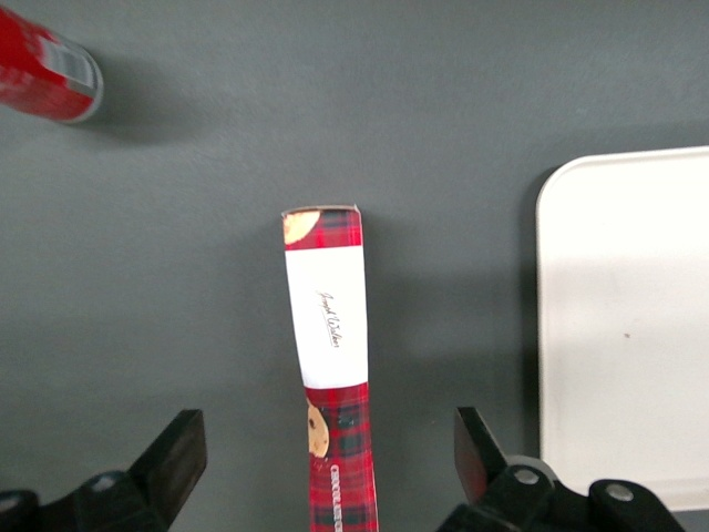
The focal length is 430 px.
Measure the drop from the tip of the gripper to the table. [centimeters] I'd estimate 14.4 centimeters.
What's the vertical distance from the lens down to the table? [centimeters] The camera is at 30.0 centimeters.
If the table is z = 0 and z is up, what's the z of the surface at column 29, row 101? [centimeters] Its height is 4.9 centimeters.
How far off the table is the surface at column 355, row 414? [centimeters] It's 8.7 centimeters up.
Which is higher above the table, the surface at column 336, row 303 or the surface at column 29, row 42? The surface at column 336, row 303 is higher.
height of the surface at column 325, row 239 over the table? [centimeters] Its height is 8.9 centimeters.
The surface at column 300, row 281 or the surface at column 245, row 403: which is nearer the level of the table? It's the surface at column 245, row 403.
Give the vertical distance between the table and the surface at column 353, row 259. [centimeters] It's 8.7 centimeters up.
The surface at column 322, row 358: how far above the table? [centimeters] Its height is 8.9 centimeters.
